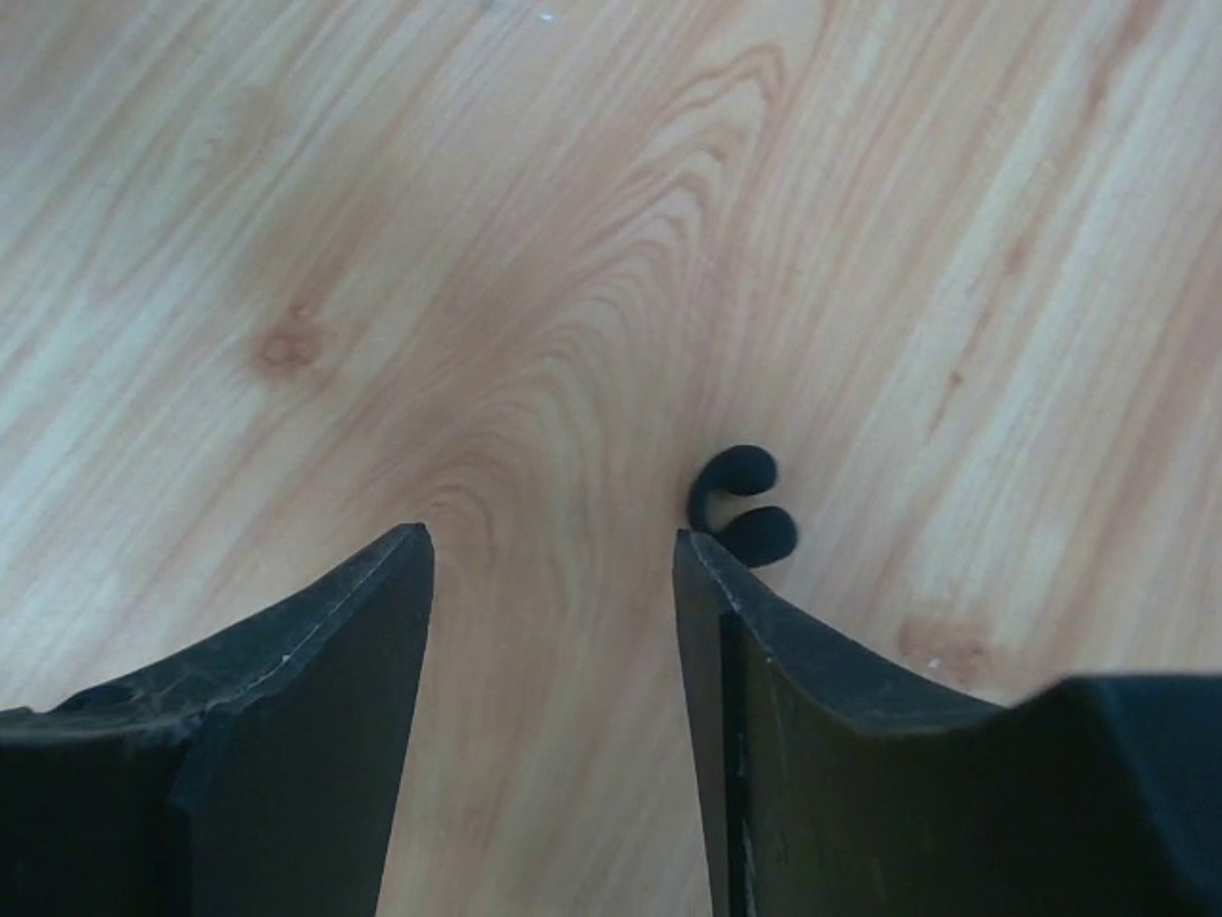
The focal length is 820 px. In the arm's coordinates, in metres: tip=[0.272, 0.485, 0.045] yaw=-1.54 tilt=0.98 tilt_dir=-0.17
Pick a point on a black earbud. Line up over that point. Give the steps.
Black earbud: at (757, 535)
Spot straight below the gripper: (518, 546)
Error right in the picture ≈ 0.053 m
Error up in the picture ≈ 0.001 m
Picture right, in the arm's axes = (cos(yaw), sin(yaw)) = (cos(-1.54), sin(-1.54)) = (0.031, -1.000)
Picture up, in the arm's axes = (-sin(yaw), cos(yaw)) = (1.000, 0.031)
Move = error right × picture right + error up × picture up = 0.053 × (0.031, -1.000) + 0.001 × (1.000, 0.031) = (0.003, -0.053) m
Target = tip + move = (0.272, 0.485) + (0.003, -0.053) = (0.275, 0.432) m
Length of the move = √(0.003² + (-0.053)²) = 0.053 m
Lined up already (within 0.02 m)? 0.053 ≥ 0.02, so no
